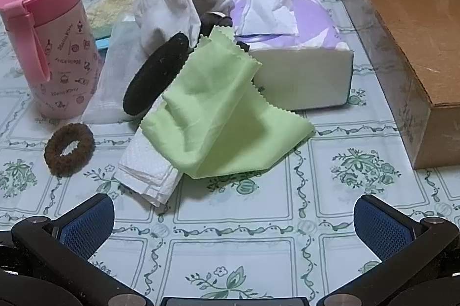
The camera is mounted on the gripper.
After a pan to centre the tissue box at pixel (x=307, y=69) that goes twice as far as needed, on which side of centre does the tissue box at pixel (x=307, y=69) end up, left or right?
left
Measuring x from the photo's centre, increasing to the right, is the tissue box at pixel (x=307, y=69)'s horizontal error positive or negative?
positive
